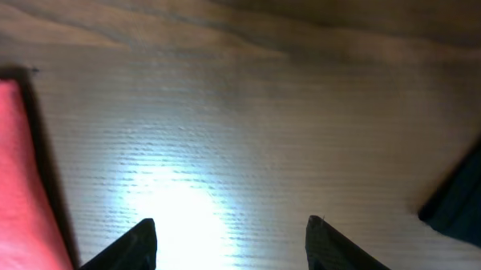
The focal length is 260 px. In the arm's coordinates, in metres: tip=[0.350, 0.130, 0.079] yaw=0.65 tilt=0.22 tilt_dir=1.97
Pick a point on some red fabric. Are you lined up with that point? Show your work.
Red fabric: at (22, 260)
Spot straight below the gripper: (222, 164)
Error right in the picture ≈ -0.151 m
Error up in the picture ≈ -0.073 m
Picture right, in the arm's axes = (cos(yaw), sin(yaw)) = (cos(0.65), sin(0.65)) = (0.796, 0.605)
Picture up, in the arm's axes = (-sin(yaw), cos(yaw)) = (-0.605, 0.796)
Move = error right × picture right + error up × picture up = -0.151 × (0.796, 0.605) + (-0.073) × (-0.605, 0.796) = (-0.076, -0.149) m
Goal = tip + move = (0.350, 0.130) + (-0.076, -0.149) = (0.274, -0.019) m
Distance to move = √((-0.076)² + (-0.149)²) = 0.167 m
Lined up (within 0.02 m)? 0.167 ≥ 0.02, so no
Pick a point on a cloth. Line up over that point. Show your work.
Cloth: at (453, 212)
Spot straight below the gripper: (222, 164)
Error right in the picture ≈ 0.169 m
Error up in the picture ≈ -0.037 m
Picture right, in the arm's axes = (cos(yaw), sin(yaw)) = (cos(0.65), sin(0.65)) = (0.796, 0.605)
Picture up, in the arm's axes = (-sin(yaw), cos(yaw)) = (-0.605, 0.796)
Move = error right × picture right + error up × picture up = 0.169 × (0.796, 0.605) + (-0.037) × (-0.605, 0.796) = (0.157, 0.073) m
Goal = tip + move = (0.350, 0.130) + (0.157, 0.073) = (0.507, 0.203) m
Distance to move = √(0.157² + 0.073²) = 0.173 m
Lined up to begin with (within 0.02 m)? 0.173 ≥ 0.02, so no
